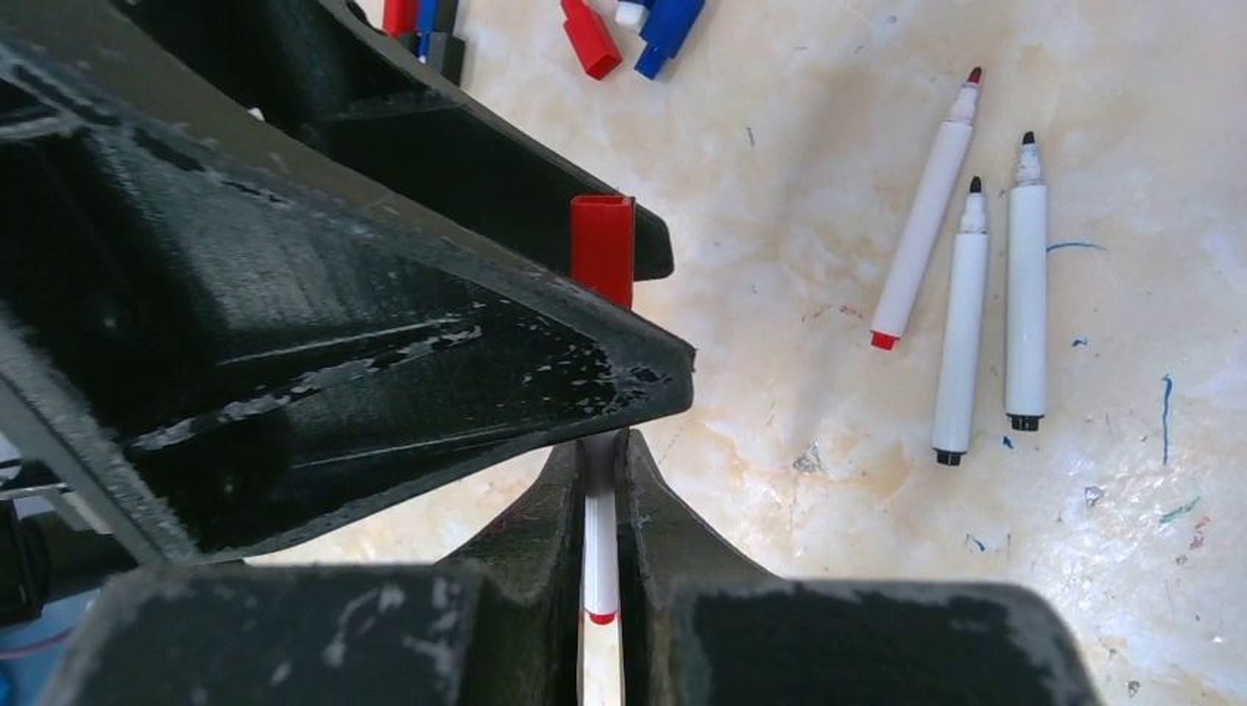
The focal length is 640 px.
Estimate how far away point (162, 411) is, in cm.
8.7
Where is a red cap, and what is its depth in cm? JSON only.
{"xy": [603, 214], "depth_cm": 12.0}
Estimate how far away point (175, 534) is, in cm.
9.1
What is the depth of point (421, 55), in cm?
29.3
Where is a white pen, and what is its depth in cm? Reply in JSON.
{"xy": [950, 147], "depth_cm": 19.3}
